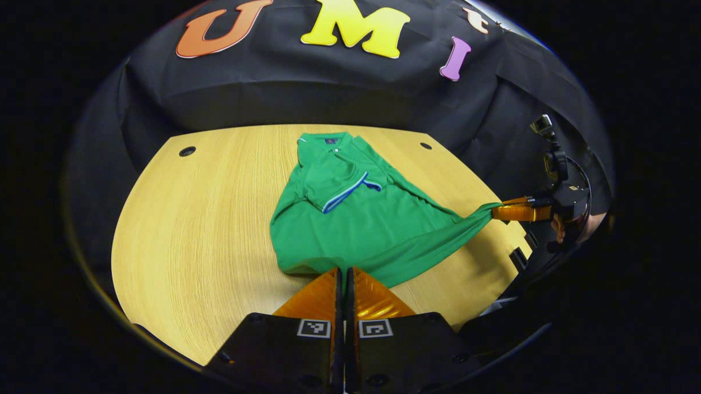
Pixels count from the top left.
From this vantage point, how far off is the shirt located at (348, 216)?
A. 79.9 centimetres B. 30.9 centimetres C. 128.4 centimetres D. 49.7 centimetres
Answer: B
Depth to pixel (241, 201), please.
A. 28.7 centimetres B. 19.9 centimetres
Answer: A
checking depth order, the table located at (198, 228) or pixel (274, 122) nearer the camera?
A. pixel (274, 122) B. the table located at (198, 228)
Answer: B
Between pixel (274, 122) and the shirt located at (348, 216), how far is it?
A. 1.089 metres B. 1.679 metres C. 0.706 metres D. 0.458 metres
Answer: D
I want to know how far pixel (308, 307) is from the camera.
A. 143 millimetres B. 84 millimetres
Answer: B
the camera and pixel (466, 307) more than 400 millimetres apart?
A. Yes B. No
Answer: B
